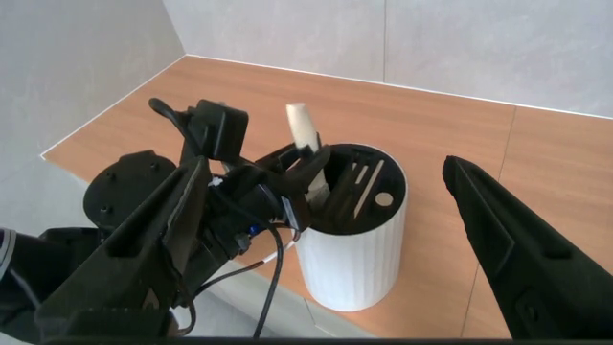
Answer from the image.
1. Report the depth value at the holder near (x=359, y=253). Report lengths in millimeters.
372 millimeters.
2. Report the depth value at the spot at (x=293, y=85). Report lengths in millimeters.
916 millimeters.
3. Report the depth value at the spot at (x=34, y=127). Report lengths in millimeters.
834 millimeters.
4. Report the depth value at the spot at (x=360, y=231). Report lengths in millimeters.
355 millimeters.
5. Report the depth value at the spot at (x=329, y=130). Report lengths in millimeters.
759 millimeters.
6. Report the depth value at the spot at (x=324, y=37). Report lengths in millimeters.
816 millimeters.
